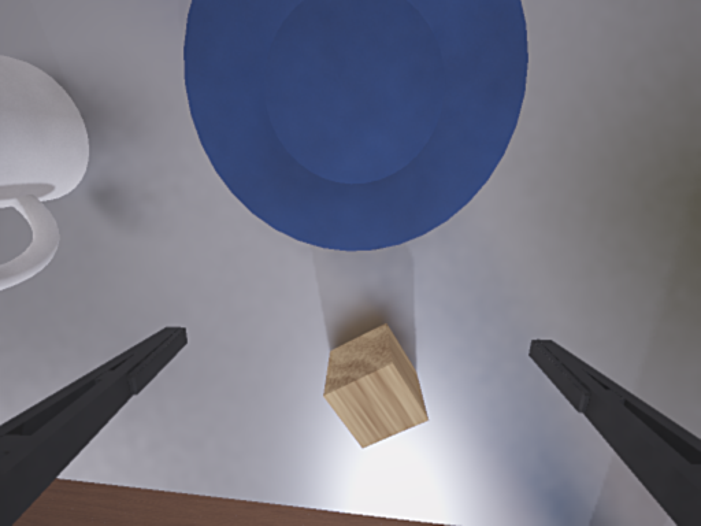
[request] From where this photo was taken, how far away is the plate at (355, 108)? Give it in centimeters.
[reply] 17.2
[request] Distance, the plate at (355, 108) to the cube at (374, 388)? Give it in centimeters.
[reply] 14.6
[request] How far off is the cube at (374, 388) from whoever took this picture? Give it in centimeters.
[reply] 18.0
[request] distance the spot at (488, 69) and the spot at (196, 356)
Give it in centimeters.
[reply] 23.9
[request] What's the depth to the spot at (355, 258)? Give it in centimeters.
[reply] 20.1
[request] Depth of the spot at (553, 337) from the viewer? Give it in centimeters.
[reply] 21.5
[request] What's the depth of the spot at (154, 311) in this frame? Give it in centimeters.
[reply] 21.7
